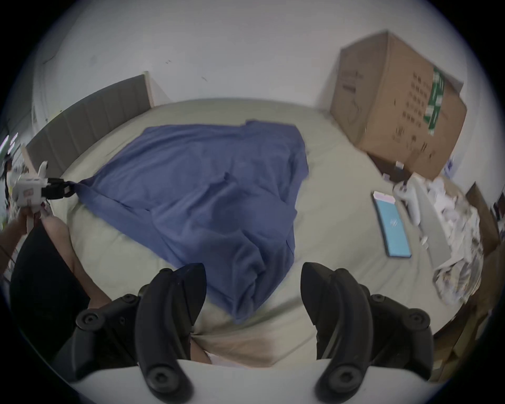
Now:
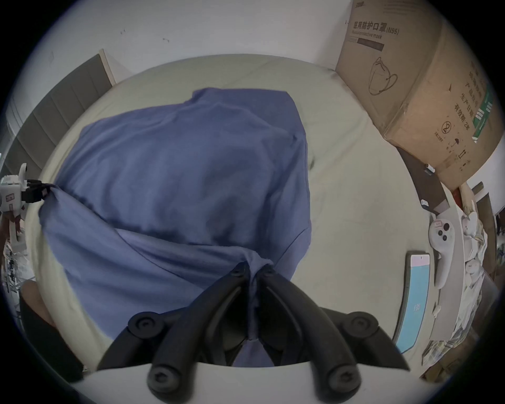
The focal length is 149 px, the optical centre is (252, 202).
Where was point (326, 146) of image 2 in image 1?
[314, 148]
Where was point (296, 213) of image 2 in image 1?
[301, 163]
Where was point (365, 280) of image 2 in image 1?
[340, 194]
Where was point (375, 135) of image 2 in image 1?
[348, 146]
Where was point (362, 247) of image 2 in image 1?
[335, 182]
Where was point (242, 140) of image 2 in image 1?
[275, 142]
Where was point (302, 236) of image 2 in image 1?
[304, 170]
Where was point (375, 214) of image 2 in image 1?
[342, 173]
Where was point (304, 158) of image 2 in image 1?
[303, 149]
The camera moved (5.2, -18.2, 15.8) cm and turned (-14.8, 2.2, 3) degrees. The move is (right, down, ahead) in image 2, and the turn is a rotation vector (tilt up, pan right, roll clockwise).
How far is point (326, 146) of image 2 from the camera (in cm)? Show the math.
Match in image 1: (314, 148)
Lens distortion: too large to triangulate
Estimated depth: about 18.9 cm
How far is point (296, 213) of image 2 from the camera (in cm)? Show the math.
Match in image 1: (301, 163)
Lens distortion: small
Corrected for the turn = (301, 163) rotated by (14.8, -2.2, -3) degrees = (296, 116)
Shift in y = 116 - 213 = -97 px
Pixels from centre = 116 - 202 = -86 px
Depth = (focal length * move down - pixels from centre * move ahead) / shift = (149 * (-18.2) - (-86) * 15.8) / (-97) = (-2711.8 - (-1358.8)) / (-97) = -1353 / (-97) = 13.9 cm
